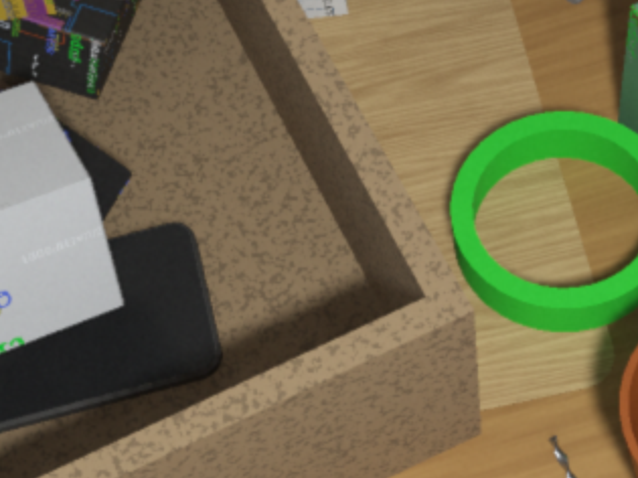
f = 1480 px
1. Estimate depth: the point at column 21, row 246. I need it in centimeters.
Roughly 53.4 centimetres
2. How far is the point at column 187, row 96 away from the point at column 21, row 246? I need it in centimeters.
Roughly 18.3 centimetres
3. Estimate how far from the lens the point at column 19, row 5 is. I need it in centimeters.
Roughly 63.2 centimetres
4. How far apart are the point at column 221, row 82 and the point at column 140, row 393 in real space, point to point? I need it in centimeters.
Roughly 16.0 centimetres
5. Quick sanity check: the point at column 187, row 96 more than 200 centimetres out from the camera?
No
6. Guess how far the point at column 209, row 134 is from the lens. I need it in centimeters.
Roughly 68.6 centimetres
